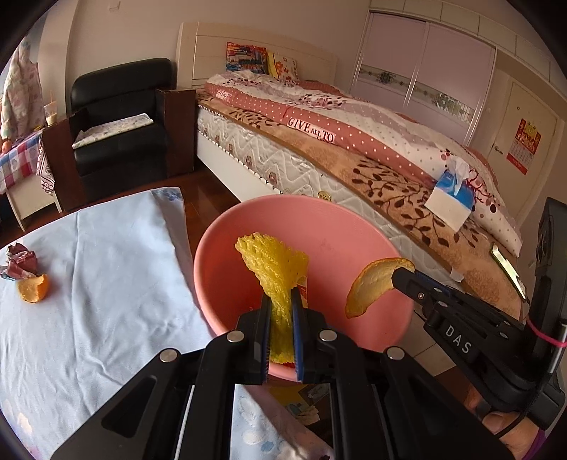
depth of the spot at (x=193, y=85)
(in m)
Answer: 1.284
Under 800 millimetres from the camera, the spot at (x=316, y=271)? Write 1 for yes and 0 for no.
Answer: 1
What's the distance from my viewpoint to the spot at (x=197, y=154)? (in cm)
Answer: 123.2
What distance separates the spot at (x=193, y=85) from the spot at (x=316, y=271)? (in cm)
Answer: 174.0
